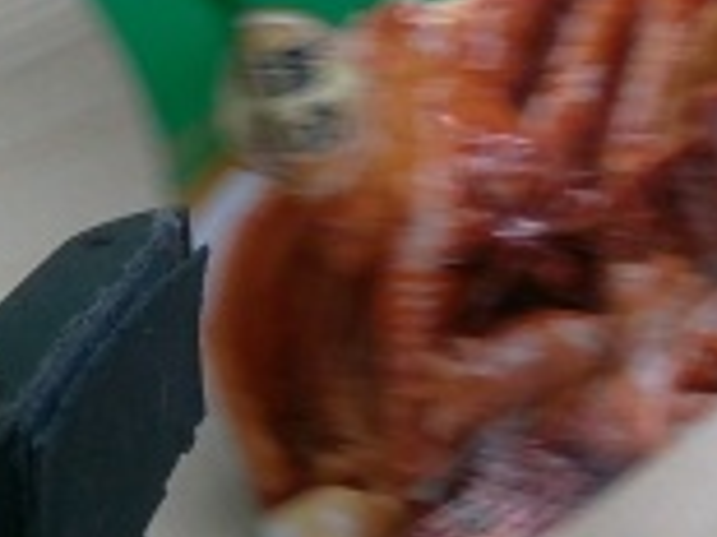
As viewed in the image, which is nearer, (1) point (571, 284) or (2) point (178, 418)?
(2) point (178, 418)

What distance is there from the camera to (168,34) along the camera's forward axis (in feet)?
0.427

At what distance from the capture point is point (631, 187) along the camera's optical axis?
16.0cm

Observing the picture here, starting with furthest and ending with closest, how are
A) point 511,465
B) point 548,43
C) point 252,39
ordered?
1. point 511,465
2. point 548,43
3. point 252,39

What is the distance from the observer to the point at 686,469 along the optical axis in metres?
0.185

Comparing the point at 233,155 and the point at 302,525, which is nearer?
the point at 233,155

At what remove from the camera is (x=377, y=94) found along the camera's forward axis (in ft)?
0.456

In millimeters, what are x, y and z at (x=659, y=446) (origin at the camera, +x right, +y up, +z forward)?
(57, -34, 187)

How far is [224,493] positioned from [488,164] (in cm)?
7.6

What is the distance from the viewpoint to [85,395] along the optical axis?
0.075 m

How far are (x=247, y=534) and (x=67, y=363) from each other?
10.8cm

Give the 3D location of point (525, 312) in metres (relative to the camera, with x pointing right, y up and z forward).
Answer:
(0.027, -0.007, 0.158)

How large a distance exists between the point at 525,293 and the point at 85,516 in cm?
9.4

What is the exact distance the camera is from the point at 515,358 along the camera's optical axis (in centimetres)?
16.0

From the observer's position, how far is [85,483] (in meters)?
0.077

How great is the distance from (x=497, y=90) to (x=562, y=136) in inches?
0.53

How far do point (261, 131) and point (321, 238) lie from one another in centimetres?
1.8

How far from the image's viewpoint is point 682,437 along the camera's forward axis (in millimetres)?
190

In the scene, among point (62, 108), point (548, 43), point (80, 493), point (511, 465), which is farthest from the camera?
point (62, 108)

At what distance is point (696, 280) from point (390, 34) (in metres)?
0.076

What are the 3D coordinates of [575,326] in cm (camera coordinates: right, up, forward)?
(3.6, -0.9, 16.4)

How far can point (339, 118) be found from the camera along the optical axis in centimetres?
13.7
